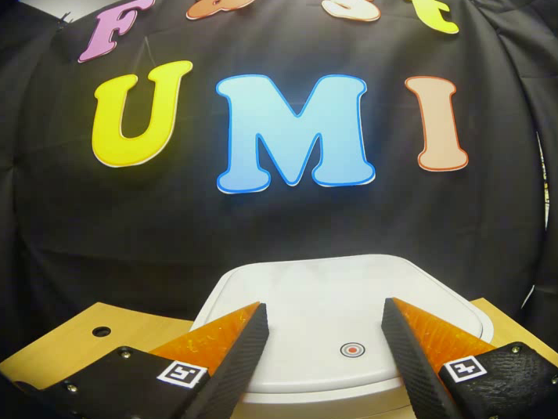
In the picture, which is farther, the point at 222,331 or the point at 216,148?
the point at 216,148

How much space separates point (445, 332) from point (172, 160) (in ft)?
1.865

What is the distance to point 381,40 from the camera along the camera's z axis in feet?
1.522

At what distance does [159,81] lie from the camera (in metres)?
0.497

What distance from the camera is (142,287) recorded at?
0.550 meters

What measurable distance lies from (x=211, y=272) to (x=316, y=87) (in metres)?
0.521

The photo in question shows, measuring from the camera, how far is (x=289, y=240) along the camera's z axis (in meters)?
0.527

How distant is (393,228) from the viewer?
1.704 ft

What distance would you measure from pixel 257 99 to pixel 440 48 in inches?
21.52

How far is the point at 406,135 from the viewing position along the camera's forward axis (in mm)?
494

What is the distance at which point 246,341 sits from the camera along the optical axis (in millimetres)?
110

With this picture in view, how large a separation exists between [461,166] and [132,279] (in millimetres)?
908

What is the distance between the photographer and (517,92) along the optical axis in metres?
0.416

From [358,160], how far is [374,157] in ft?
0.133

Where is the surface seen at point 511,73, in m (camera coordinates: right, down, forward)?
(0.718, -0.514, 0.410)

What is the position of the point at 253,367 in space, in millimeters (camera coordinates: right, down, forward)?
(-19, 95, 108)

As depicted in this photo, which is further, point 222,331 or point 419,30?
point 419,30

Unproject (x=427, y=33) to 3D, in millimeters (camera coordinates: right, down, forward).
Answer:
(391, -584, 443)

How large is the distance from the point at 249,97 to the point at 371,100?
274 millimetres

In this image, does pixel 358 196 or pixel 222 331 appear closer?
pixel 222 331

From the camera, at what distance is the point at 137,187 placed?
52.0cm
